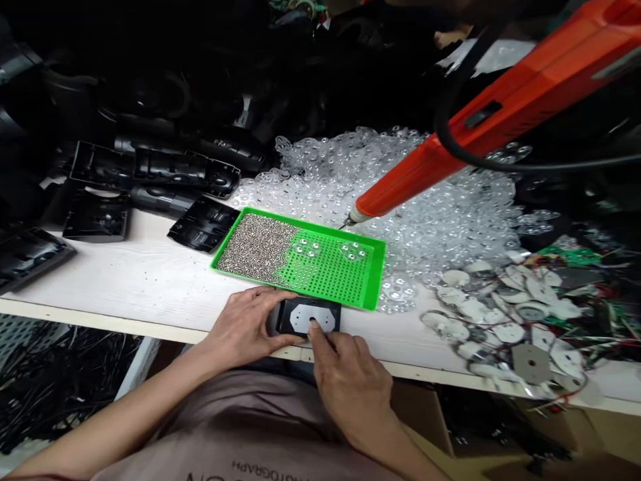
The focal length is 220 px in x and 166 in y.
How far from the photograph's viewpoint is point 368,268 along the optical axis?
38.8 centimetres

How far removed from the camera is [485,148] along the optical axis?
0.142 meters

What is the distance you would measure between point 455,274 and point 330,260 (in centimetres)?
19.2

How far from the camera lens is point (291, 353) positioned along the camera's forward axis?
289mm

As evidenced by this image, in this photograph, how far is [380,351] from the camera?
345 mm

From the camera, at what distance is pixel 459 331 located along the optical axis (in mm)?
367

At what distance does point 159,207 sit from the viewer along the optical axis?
0.965 ft

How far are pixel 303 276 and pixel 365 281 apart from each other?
10.3 centimetres

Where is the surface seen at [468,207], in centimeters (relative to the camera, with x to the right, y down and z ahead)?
(24.4, -7.5, 45.1)

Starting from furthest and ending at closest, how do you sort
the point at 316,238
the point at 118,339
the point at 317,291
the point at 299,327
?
the point at 118,339
the point at 316,238
the point at 317,291
the point at 299,327

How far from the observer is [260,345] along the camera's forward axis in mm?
242

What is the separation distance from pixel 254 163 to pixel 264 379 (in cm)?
48.0

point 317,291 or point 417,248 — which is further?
point 417,248

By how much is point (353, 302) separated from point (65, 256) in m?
0.436

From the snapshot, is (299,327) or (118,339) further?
(118,339)

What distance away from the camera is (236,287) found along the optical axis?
1.026 feet

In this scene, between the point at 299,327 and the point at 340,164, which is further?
the point at 340,164

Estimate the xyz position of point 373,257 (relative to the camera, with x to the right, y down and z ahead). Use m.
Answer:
(0.084, 0.038, 0.398)

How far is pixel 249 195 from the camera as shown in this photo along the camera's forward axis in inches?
14.73

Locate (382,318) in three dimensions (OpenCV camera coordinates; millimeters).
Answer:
(91, 161, 367)

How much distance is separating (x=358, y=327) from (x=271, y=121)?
1.542ft

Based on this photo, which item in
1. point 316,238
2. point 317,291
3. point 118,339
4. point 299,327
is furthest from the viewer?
point 118,339

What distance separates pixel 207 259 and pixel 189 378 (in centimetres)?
19.8
